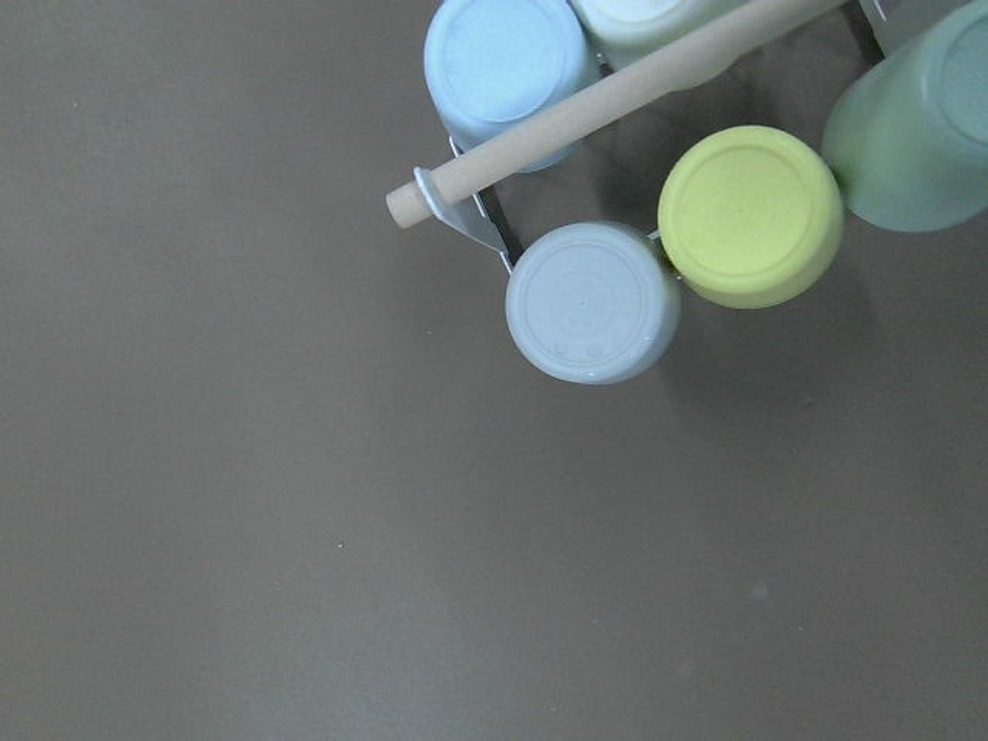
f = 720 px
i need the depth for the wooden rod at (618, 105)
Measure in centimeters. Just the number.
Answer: 23.5
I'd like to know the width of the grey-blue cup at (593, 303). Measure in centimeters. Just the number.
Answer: 6.4
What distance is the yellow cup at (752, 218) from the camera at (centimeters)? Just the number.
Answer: 24.3
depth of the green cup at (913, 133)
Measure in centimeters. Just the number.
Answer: 24.1
